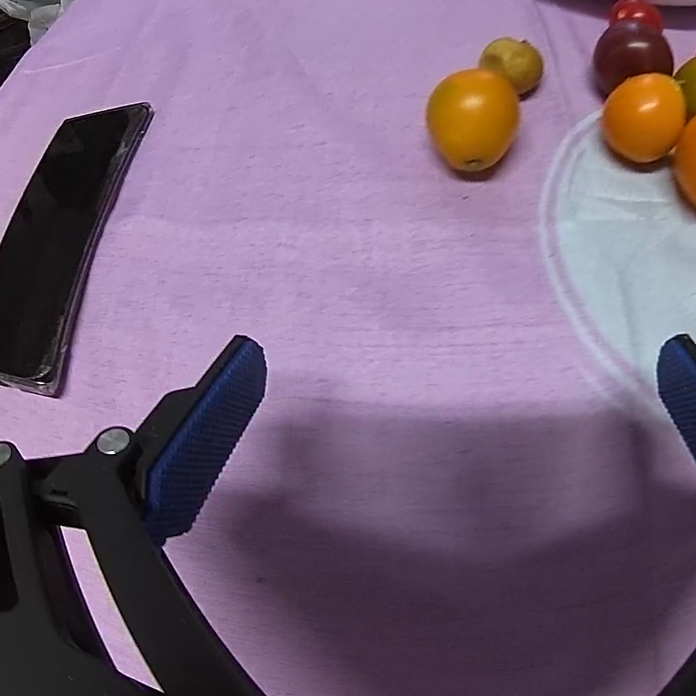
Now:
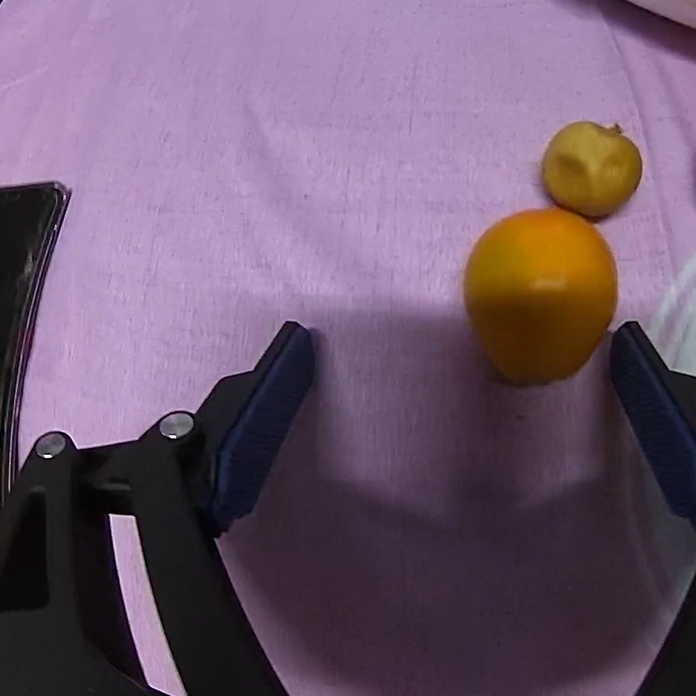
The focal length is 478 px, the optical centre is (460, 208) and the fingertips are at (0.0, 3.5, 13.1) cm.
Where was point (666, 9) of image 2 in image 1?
out of view
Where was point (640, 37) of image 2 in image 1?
[556, 5]
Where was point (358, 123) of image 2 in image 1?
[360, 60]
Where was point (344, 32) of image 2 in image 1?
[349, 15]
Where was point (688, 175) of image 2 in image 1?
[583, 76]
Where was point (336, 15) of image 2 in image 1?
[344, 6]
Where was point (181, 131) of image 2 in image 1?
[240, 69]
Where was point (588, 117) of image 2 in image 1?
[506, 37]
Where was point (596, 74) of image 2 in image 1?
[521, 27]
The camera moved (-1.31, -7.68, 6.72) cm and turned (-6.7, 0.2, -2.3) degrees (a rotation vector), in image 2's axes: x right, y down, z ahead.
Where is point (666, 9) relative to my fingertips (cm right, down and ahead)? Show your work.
Match in image 1: out of view, so can't triangulate
Depth ≈ 16.2 cm
Right of the camera ≈ 8.0 cm
Down from the camera ≈ -7.8 cm
Offset = (right, down, depth) - fingertips = (8.0, -7.8, 16.2) - (0.0, 3.5, 13.1) = (8.0, -11.3, 3.1) cm
Between the fingers? no
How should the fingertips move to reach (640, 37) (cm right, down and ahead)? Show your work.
Match in image 1: (556, 5)
Lens distortion: too large to triangulate
Depth ≈ 18.0 cm
Right of the camera ≈ 7.5 cm
Down from the camera ≈ -7.1 cm
Offset = (right, down, depth) - fingertips = (7.5, -7.1, 18.0) - (0.0, 3.5, 13.1) = (7.5, -10.6, 4.9) cm
Between the fingers? no
